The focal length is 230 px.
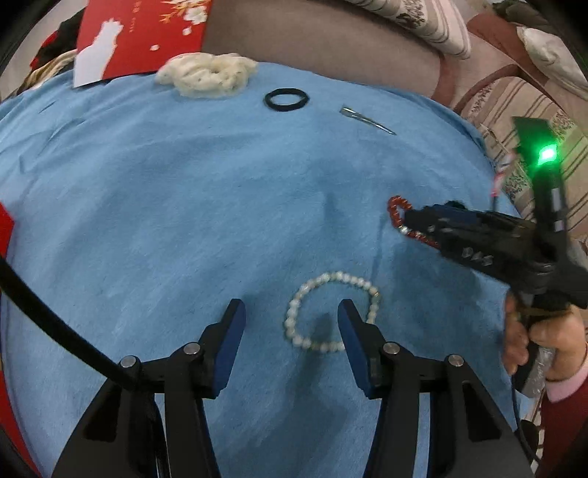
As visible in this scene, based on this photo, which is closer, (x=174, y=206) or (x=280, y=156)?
(x=174, y=206)

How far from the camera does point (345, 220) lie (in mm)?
167

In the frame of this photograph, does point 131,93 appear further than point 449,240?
Yes

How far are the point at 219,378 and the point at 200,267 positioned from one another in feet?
0.232

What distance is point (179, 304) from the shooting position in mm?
111

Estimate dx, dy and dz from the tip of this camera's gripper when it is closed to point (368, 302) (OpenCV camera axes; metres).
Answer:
(0.051, 0.003, 0.013)

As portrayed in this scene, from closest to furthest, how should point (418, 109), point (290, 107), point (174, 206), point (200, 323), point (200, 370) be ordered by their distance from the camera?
point (200, 370) < point (200, 323) < point (174, 206) < point (290, 107) < point (418, 109)

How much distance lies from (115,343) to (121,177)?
11.8 cm

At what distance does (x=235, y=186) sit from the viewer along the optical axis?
0.153 meters

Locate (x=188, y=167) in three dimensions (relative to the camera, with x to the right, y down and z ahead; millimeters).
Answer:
(-78, -59, 150)

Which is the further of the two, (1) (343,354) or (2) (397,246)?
(2) (397,246)

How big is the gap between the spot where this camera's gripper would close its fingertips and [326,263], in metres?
0.036

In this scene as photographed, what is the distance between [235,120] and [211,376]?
20.9 cm

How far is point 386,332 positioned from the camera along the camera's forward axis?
0.136 m

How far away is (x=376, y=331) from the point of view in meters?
0.085

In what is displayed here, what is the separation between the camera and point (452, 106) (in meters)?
0.436

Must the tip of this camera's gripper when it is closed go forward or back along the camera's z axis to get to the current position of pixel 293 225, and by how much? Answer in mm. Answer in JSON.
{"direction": "forward", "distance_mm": 21}

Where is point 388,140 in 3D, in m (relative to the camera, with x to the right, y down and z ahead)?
(0.123, -0.135, 0.248)

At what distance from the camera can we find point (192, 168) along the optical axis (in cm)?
15.0

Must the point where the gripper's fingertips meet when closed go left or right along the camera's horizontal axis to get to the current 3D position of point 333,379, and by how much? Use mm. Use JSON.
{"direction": "right", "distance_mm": 24}

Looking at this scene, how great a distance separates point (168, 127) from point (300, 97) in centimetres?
15.9

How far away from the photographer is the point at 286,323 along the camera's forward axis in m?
0.122

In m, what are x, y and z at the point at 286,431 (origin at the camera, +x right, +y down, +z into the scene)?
(-0.003, 0.101, 0.093)

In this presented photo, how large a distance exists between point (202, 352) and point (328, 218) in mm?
123

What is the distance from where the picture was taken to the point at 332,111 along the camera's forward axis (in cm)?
24.2

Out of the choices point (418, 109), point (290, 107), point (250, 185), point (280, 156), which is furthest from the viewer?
point (418, 109)

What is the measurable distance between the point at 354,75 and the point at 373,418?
1.778 ft
